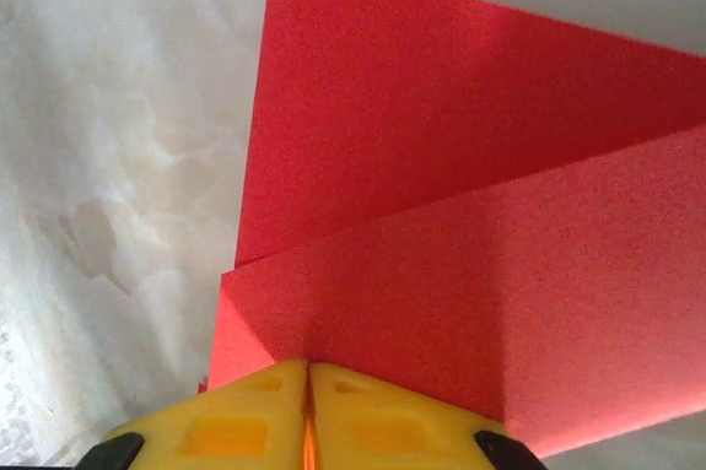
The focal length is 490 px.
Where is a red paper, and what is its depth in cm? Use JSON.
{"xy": [473, 209], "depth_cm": 6.3}
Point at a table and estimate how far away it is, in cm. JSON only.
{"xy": [81, 98], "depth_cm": 13.2}
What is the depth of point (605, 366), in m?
0.057
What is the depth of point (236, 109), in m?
0.091
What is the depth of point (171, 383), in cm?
13.6
